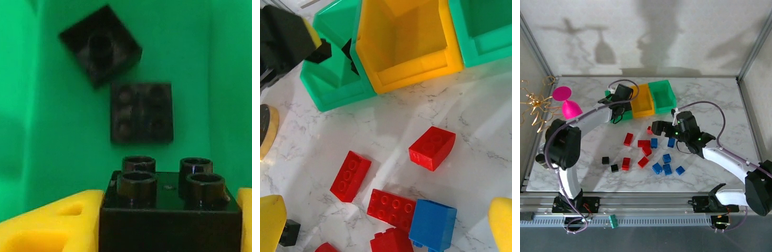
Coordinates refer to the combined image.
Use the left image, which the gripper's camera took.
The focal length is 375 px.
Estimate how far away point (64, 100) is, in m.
0.20
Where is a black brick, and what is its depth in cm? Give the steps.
Pixel: (167, 248)
Endpoints: (98, 224), (242, 226)
Span in the image = √((242 − 98)² + (226 − 224)²) = 144 px
Real span ≈ 3.1 cm
Depth = focal length × real span ÷ span in the image = 375 × 3.1 ÷ 144 = 8.1 cm
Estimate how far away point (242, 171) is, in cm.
15.4
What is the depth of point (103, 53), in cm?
18.9
